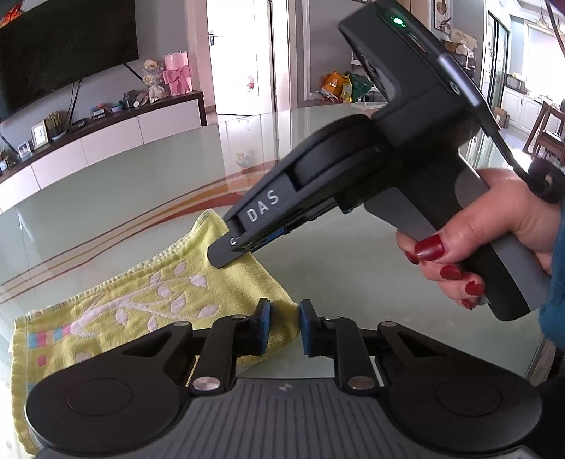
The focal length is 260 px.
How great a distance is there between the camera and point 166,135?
1.313 metres

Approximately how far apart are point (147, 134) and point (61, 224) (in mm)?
1262

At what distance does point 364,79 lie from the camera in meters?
1.802

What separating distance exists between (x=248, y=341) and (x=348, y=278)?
10.8cm

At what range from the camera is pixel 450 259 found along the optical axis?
99 millimetres

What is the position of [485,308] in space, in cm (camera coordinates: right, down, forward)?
(15.6, 4.7, 15.7)

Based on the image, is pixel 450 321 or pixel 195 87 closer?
pixel 450 321

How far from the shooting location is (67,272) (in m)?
0.195

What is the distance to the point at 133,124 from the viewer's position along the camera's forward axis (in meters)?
1.184

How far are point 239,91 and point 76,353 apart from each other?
258.1 cm

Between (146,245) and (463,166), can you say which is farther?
(146,245)

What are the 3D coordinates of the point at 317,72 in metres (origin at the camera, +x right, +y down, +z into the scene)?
(0.271, -1.440, 1.816)

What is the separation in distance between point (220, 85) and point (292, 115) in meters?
2.271

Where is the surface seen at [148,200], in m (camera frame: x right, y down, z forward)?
(-0.163, -0.057, 0.284)

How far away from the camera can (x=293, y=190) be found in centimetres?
10.2

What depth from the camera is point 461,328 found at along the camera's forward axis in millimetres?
147

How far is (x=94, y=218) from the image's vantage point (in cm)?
26.2

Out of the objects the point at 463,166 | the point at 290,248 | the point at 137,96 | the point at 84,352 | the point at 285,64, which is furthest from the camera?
the point at 285,64

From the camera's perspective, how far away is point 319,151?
9.2 cm

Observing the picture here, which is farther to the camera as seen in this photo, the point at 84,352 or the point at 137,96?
the point at 137,96

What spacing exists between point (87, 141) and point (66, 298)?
4.718ft

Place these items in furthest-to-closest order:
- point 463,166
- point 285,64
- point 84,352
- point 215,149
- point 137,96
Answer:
point 285,64 → point 137,96 → point 215,149 → point 84,352 → point 463,166

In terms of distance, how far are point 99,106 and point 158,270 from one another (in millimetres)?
1724
